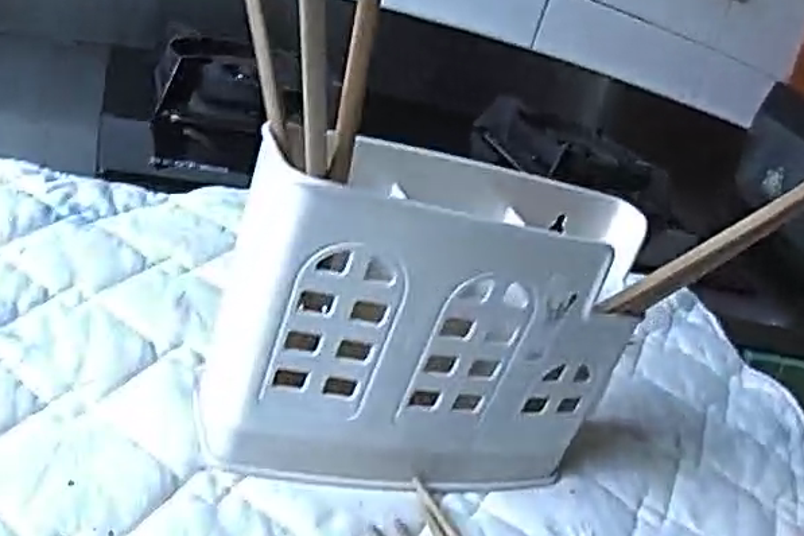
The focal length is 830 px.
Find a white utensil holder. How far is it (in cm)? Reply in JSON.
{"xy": [408, 322], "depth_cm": 33.3}
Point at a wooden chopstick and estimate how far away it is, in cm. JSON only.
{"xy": [699, 260], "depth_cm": 33.3}
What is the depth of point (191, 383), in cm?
41.4
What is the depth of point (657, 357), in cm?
58.4
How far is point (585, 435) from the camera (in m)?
0.471
